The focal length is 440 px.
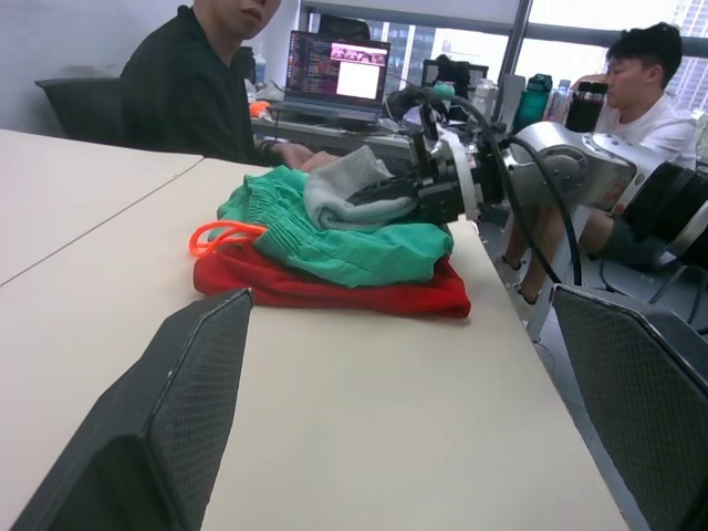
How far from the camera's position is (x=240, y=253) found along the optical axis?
0.36 meters

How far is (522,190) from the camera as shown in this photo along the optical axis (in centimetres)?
36.4

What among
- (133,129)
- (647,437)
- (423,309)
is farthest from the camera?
(133,129)

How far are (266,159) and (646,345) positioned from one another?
39.67 inches

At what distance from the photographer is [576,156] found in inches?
13.79

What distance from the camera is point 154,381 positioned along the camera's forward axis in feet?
0.20

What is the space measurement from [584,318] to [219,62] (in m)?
0.98

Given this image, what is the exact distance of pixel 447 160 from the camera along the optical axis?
37.9cm

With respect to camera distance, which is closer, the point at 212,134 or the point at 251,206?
the point at 251,206

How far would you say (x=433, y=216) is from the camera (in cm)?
38.9

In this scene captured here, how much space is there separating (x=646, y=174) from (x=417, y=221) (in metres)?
0.19

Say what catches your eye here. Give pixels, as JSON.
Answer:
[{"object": "laptop", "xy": [337, 77]}]

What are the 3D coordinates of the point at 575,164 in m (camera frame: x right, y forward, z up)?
(0.183, 0.349, 0.081)

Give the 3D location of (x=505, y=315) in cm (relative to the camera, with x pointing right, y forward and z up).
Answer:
(13.7, 38.5, -4.6)

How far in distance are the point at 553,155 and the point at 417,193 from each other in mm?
115

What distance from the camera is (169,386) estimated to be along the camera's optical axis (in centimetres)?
6.1

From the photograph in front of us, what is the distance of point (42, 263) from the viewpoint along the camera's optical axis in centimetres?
36.2

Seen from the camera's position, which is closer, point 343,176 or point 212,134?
point 343,176
